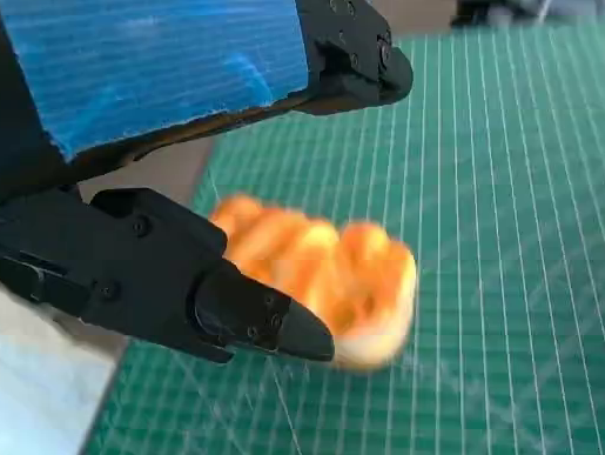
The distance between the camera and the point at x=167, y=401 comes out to 22.1 centimeters.
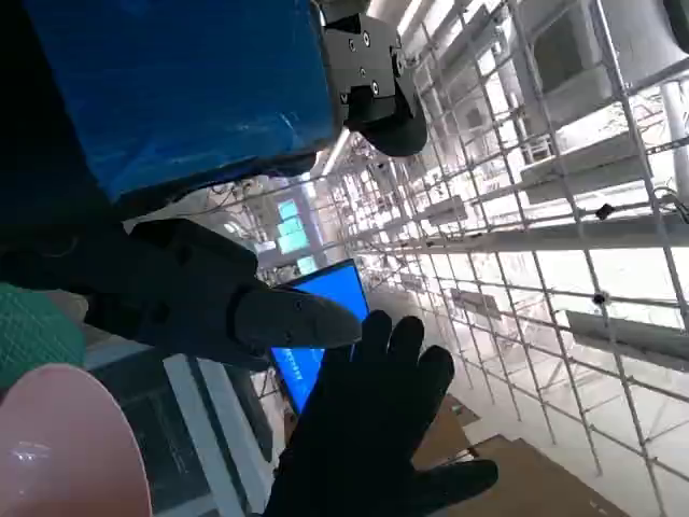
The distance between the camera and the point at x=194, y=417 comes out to 102.7 centimeters.
